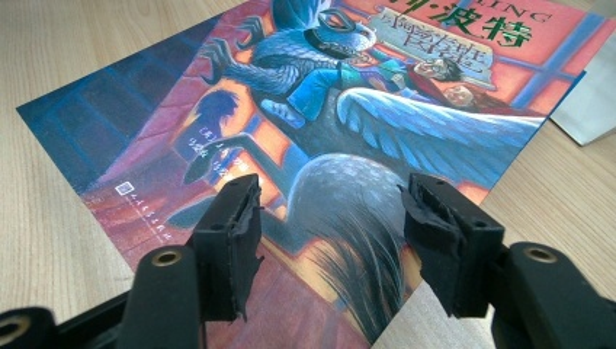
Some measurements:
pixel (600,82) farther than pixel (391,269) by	0.136 meters
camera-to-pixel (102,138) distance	0.127 meters
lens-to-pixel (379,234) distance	0.110 meters
